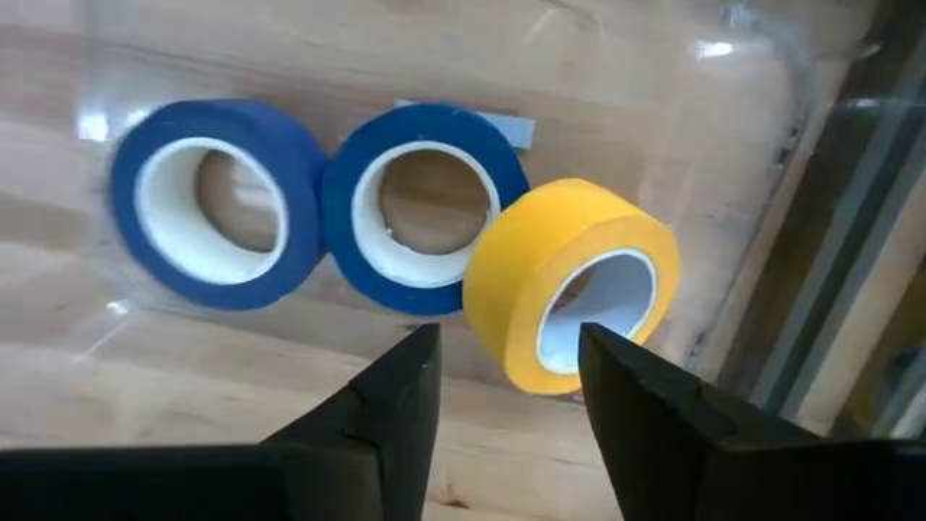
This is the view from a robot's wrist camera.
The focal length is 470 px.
Which way should you move, and how far in each direction, so you point directly at the yellow tape roll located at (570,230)?
A. right 1.5 cm / up 2.0 cm
B. right 1.5 cm / down 2.0 cm
-> A
How far does the yellow tape roll lie from the point of view of this shot?
A. 6.0 cm
B. 49.1 cm
C. 12.1 cm
D. 24.3 cm
-> C
